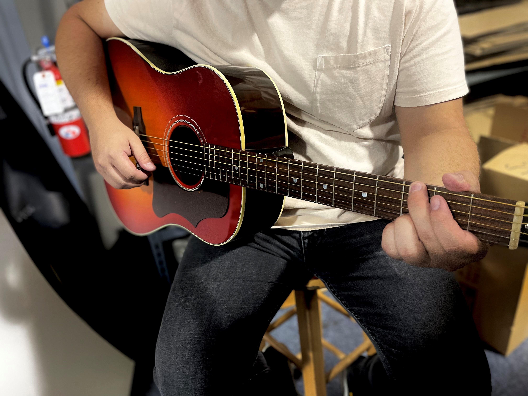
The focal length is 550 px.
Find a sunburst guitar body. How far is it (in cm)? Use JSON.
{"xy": [196, 122], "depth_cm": 83.9}
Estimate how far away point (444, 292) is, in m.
0.764
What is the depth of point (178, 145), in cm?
87.6
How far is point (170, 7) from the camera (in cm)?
88.5
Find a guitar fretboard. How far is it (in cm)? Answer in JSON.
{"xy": [344, 188], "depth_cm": 67.0}
